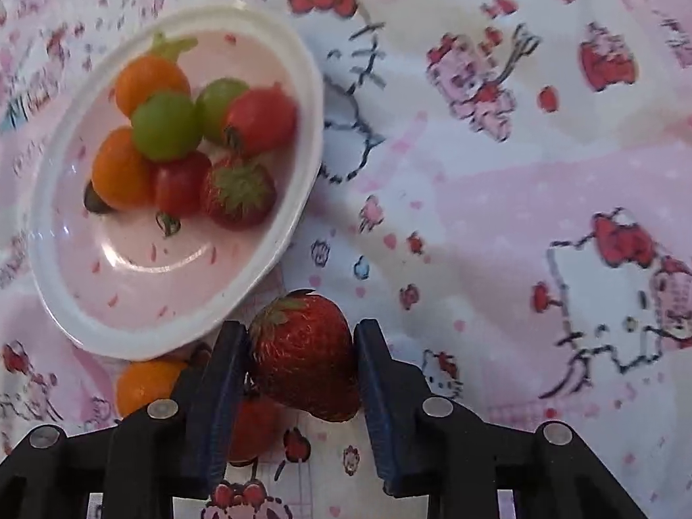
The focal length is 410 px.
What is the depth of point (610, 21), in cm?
11.6
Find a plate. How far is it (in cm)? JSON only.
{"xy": [127, 292], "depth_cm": 19.9}
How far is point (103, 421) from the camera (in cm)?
18.7
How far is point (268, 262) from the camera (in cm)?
14.7
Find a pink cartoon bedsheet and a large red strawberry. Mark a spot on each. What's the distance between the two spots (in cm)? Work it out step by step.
Pink cartoon bedsheet: at (566, 16), depth ≈ 12.6 cm
Large red strawberry: at (300, 337), depth ≈ 10.8 cm
Difference in the image plane ≈ 16.4 cm
Depth difference = 12.6 - 10.8 = 1.8 cm
Straight-line distance = sqrt(difference in the image plane^2 + depth difference^2) = sqrt(16.4^2 + 1.8^2) = 16.5 cm
